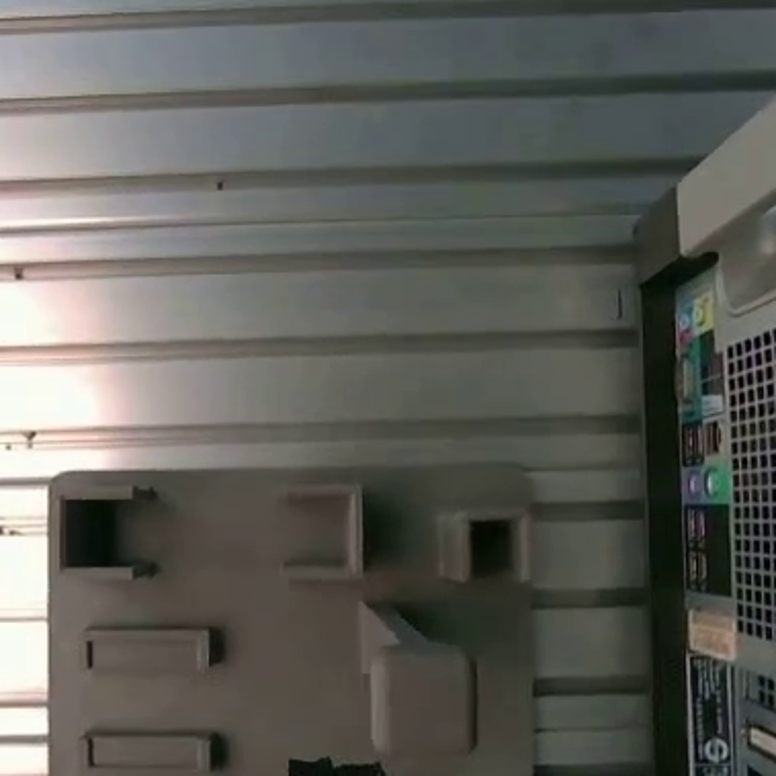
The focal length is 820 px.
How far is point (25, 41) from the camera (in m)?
0.38
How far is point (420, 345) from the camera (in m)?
0.37
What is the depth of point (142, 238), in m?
0.38
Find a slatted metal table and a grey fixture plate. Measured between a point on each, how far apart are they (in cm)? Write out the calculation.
Slatted metal table: at (289, 254), depth ≈ 37.6 cm
Grey fixture plate: at (250, 580), depth ≈ 36.4 cm
Offset in the image plane ≈ 15.0 cm
Depth offset = 37.6 - 36.4 = 1.2 cm
Distance = √(offset in the image plane² + depth offset²) = √(15.0² + 1.2²) = 15.0 cm
